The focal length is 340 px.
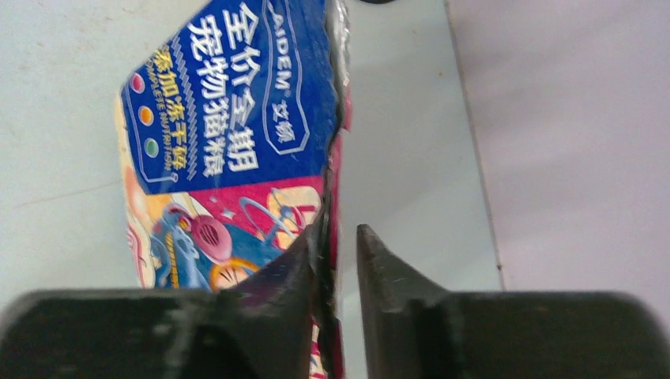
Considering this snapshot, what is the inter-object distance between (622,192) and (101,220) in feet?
2.11

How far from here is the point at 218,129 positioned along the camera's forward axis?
0.578 ft

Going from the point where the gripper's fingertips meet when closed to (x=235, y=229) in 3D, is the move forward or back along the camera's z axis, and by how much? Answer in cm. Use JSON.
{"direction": "forward", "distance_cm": 2.8}

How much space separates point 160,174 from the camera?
0.21 meters

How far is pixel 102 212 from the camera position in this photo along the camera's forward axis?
331 mm

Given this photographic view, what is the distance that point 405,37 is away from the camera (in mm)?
521

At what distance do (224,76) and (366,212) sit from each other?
0.34 metres

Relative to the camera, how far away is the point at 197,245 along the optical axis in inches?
8.03

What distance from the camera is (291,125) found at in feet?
0.47

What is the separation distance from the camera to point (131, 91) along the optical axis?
0.21 meters

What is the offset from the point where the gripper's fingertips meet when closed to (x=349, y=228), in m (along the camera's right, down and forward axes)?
(0.017, 0.036, 0.328)

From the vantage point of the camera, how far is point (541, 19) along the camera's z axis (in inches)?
18.78

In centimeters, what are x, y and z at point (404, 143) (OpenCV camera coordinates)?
(10.3, -7.2, 52.6)

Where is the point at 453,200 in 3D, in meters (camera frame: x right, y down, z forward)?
(0.200, 0.019, 0.588)

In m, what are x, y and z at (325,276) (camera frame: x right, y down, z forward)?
(-0.004, 0.030, 0.118)

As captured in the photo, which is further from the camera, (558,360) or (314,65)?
(314,65)

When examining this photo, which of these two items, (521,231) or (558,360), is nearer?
(558,360)

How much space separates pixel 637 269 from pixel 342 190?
1.441 ft

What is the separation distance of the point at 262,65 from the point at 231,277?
4.55 inches

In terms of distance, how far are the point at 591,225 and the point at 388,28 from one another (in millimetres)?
429

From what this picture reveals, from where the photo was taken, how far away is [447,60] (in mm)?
571

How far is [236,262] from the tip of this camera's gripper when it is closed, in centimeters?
6.9

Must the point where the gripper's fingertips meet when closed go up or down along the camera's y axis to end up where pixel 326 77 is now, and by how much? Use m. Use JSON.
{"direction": "up", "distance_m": 0.059}

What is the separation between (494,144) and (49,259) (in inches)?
24.85

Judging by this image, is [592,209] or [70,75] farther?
[592,209]

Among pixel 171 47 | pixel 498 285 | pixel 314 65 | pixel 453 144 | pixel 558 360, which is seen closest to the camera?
pixel 558 360

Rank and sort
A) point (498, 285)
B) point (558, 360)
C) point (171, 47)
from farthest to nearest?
point (498, 285) > point (171, 47) > point (558, 360)
